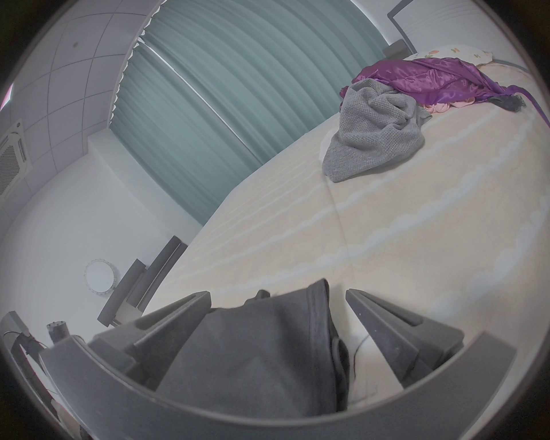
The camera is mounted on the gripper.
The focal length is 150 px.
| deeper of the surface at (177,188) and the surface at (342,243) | surface at (177,188) |
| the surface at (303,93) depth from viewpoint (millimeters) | 1040 |
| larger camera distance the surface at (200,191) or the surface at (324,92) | surface at (200,191) |
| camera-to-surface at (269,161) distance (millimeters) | 1149 |
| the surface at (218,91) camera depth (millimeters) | 1115 |
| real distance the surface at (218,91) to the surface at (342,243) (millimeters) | 1724 |
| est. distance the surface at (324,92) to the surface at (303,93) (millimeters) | 185 |
